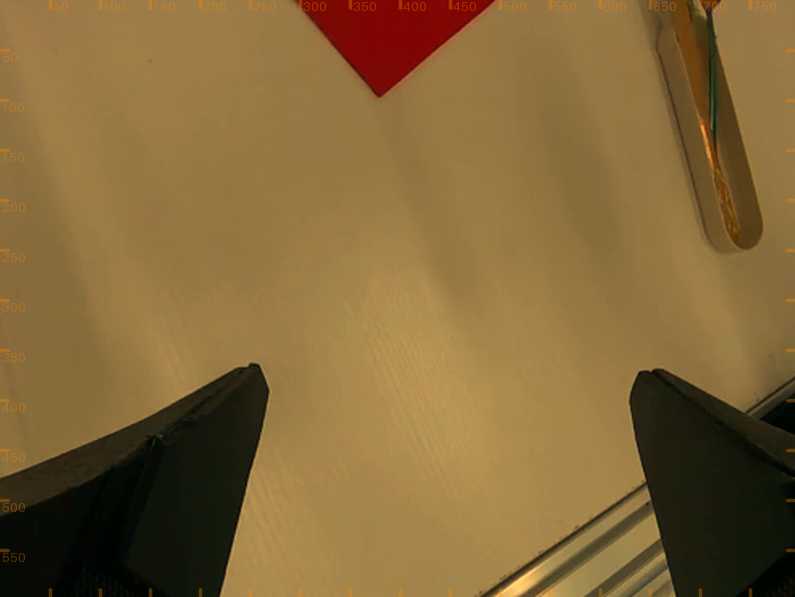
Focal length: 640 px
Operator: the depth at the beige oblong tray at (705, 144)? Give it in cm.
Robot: Somewhere near 49.7 centimetres.
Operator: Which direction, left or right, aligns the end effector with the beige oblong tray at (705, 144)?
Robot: Hmm, right.
